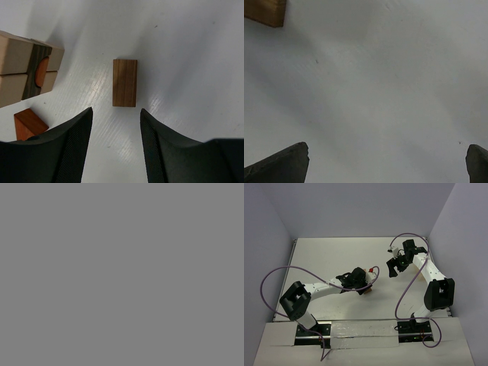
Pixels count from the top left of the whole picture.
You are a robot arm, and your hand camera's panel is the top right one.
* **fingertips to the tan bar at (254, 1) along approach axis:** 0.164 meters.
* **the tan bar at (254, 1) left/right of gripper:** Left.
